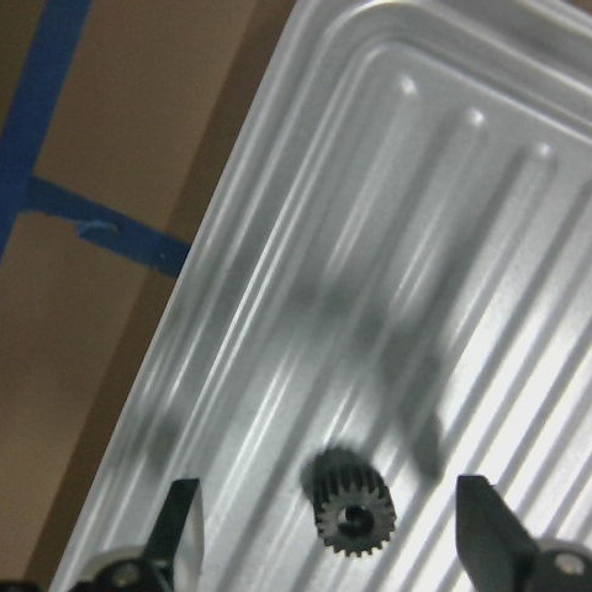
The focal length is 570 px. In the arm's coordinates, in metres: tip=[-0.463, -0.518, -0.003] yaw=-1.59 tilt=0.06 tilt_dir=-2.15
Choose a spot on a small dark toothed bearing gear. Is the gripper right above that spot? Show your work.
Small dark toothed bearing gear: pixel (352, 502)
Spot straight below the gripper: (327, 502)
Gap right in the image ≈ 0.006 m
Gap up in the image ≈ 0.006 m
Image right, in the arm's axes = (cos(yaw), sin(yaw)) = (cos(-1.59), sin(-1.59)) = (-0.019, -1.000)
Image up, in the arm's axes = (-sin(yaw), cos(yaw)) = (1.000, -0.019)
Move = gap right * image right + gap up * image up = 0.006 * (-0.019, -1.000) + 0.006 * (1.000, -0.019) = (0.006, -0.006) m
New position = tip + move = (-0.463, -0.518) + (0.006, -0.006) = (-0.457, -0.524) m
Length of the move = sqrt(0.006^2 + (-0.006)^2) = 0.008 m
Lined up (within 0.02 m)? 0.008 < 0.02, so yes
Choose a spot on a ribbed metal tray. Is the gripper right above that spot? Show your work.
Ribbed metal tray: pixel (426, 286)
Spot straight below the gripper: (327, 502)
Gap right in the image ≈ 0.027 m
Gap up in the image ≈ 0.061 m
Image right, in the arm's axes = (cos(yaw), sin(yaw)) = (cos(-1.59), sin(-1.59)) = (-0.019, -1.000)
Image up, in the arm's axes = (-sin(yaw), cos(yaw)) = (1.000, -0.019)
Move = gap right * image right + gap up * image up = 0.027 * (-0.019, -1.000) + 0.061 * (1.000, -0.019) = (0.060, -0.028) m
New position = tip + move = (-0.463, -0.518) + (0.060, -0.028) = (-0.403, -0.546) m
Length of the move = sqrt(0.060^2 + (-0.028)^2) = 0.066 m
Lined up (within 0.02 m)? 0.066 >= 0.02, so no
